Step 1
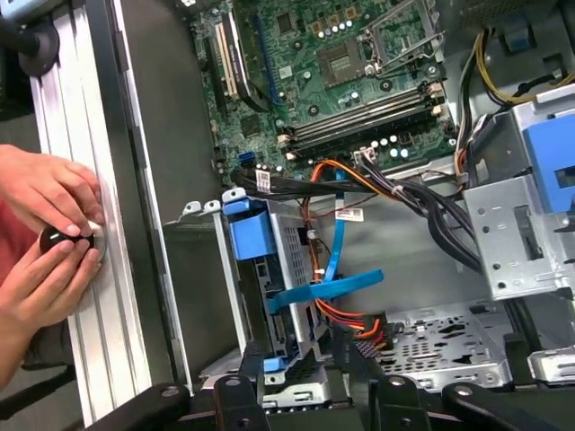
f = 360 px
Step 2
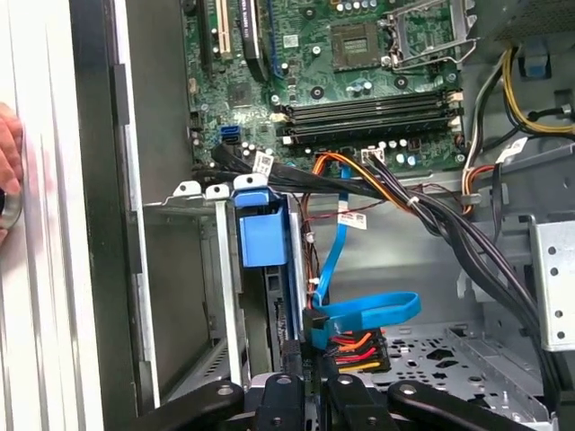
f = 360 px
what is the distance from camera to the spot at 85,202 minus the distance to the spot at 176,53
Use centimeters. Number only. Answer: -13.7
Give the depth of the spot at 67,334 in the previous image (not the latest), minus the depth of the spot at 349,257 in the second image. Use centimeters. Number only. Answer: 39.6
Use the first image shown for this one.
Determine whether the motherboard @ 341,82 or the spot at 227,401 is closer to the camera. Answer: spot at 227,401
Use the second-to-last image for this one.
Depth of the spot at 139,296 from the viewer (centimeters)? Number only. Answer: 24.4
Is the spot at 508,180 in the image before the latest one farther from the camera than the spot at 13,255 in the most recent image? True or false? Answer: false
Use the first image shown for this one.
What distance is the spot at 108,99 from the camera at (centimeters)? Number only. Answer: 25.9
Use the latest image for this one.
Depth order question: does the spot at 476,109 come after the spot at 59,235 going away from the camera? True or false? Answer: false
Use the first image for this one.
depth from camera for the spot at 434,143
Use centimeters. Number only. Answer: 33.4
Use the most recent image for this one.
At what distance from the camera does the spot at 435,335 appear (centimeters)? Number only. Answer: 32.0
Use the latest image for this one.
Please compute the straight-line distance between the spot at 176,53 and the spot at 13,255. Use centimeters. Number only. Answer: 27.1
